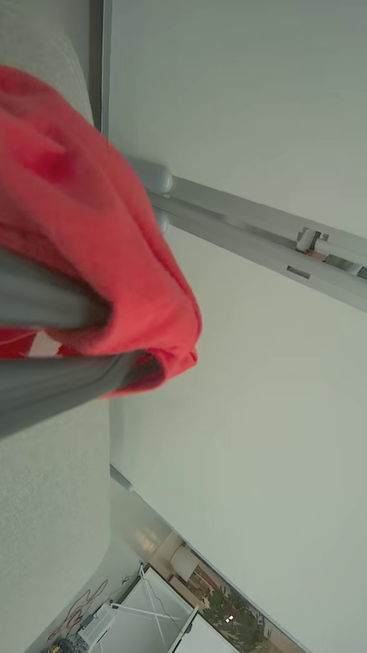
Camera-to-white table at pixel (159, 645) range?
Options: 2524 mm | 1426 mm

2524 mm

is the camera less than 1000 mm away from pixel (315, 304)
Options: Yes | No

Yes

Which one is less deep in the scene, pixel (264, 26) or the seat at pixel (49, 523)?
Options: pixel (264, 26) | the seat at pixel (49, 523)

pixel (264, 26)

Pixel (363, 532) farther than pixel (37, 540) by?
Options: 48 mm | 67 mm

67 mm

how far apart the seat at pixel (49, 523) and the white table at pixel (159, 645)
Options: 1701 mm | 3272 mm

3272 mm

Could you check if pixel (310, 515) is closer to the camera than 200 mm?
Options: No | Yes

No

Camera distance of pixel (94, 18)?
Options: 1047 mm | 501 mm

501 mm

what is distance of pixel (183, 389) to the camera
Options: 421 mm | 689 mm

689 mm

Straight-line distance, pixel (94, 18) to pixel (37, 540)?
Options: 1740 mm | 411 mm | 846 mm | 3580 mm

846 mm

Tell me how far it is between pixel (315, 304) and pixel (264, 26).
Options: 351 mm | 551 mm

351 mm

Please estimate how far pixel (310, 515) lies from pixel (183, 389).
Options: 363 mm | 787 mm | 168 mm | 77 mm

363 mm

